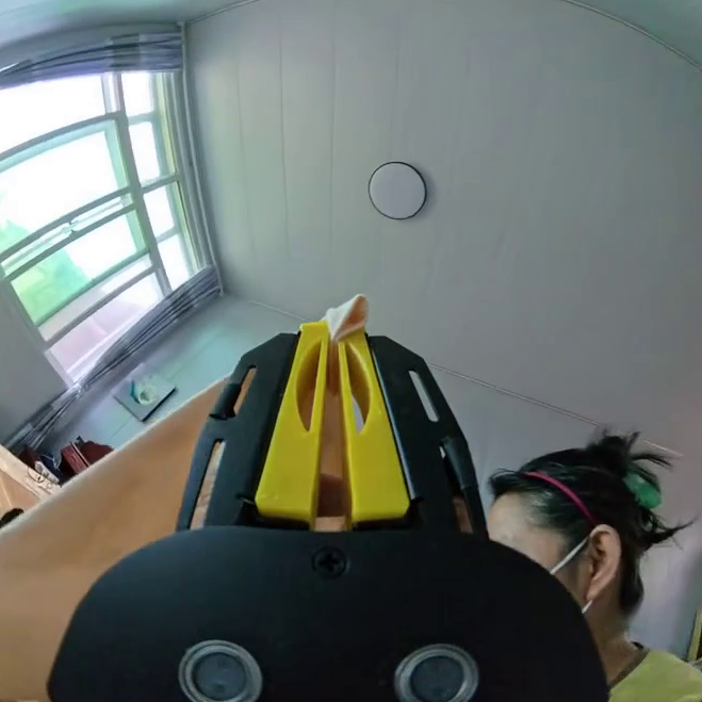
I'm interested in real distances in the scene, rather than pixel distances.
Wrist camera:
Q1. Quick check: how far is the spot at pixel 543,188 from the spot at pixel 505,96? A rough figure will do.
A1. 61 cm

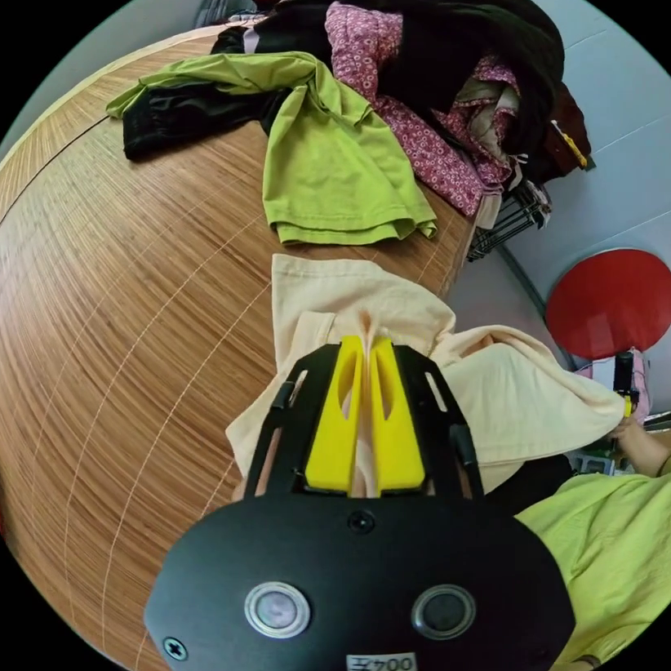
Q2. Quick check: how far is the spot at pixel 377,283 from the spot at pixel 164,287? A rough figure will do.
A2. 25 cm

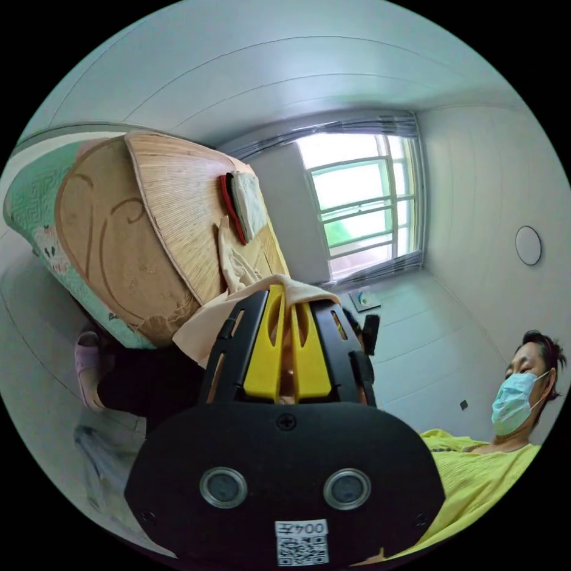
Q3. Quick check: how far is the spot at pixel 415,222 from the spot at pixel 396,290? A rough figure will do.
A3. 141 cm

